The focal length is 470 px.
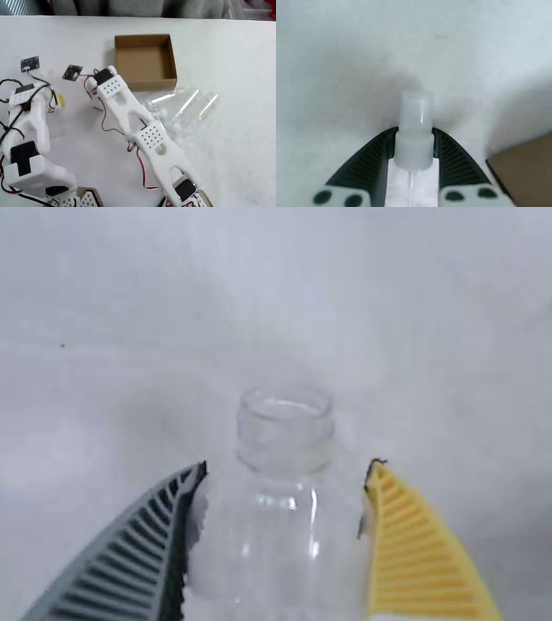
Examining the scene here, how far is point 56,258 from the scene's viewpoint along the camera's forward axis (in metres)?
0.129

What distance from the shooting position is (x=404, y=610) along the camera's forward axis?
85mm

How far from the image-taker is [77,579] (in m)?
0.086

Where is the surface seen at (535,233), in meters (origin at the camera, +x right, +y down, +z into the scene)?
(0.071, -0.050, 0.131)

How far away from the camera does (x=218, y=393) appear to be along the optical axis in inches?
5.43

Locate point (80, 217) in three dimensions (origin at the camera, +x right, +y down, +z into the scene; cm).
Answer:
(-5.3, -5.4, 12.7)

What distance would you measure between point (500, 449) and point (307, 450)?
0.059 m

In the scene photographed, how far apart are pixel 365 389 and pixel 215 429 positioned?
46 mm

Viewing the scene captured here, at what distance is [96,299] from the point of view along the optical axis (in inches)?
5.18

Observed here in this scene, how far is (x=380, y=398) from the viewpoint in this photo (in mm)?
139

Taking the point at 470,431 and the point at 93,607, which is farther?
the point at 470,431

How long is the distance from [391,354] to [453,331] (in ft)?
0.060

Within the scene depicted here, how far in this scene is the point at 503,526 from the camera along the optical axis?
0.149 metres

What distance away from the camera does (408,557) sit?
0.096m

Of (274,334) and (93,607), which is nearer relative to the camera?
(93,607)

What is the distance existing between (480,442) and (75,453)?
4.76 inches

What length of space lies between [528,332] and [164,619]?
0.398 feet

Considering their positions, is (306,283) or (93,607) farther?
(306,283)

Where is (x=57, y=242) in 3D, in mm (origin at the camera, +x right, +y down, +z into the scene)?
(-60, -47, 128)

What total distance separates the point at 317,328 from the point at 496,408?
0.190 feet

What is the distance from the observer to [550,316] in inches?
5.36
